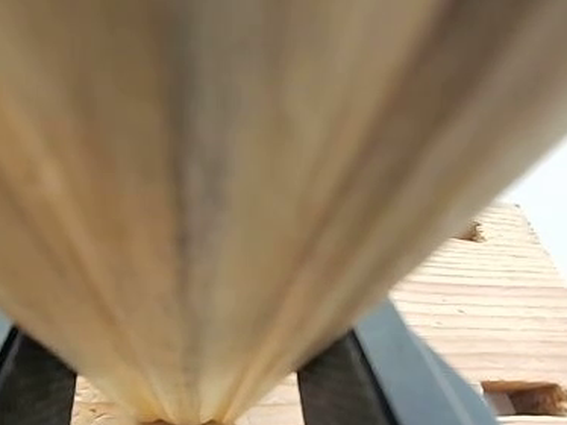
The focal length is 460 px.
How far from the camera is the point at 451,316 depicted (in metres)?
0.15

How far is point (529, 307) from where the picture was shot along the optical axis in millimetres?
158

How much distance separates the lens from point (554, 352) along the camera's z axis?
149 mm

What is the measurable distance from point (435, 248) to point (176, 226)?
3.4 cm

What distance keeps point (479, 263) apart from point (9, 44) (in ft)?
0.52

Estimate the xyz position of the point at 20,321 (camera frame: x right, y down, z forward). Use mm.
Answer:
(-37, 15, 60)

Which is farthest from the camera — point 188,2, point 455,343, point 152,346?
point 455,343

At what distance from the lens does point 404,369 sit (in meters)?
0.07

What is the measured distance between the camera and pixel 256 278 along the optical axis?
0.189 feet

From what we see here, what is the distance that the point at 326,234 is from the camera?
0.06 meters

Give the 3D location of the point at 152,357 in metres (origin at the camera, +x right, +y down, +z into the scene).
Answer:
(-0.019, 0.021, 0.065)

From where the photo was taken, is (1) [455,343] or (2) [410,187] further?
(1) [455,343]

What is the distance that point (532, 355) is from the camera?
147 mm

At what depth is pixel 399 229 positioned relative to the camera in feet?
0.19

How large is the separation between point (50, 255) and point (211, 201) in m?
0.02

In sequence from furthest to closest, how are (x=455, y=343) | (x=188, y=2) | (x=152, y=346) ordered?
(x=455, y=343), (x=152, y=346), (x=188, y=2)

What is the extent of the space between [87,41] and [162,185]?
0.01 meters

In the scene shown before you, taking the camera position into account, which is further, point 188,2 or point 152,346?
point 152,346

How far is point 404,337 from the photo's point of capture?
7.0 centimetres

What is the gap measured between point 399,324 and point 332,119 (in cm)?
4.0

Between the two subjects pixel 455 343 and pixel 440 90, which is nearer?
pixel 440 90

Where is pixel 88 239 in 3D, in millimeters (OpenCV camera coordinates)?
(-22, 3, 50)
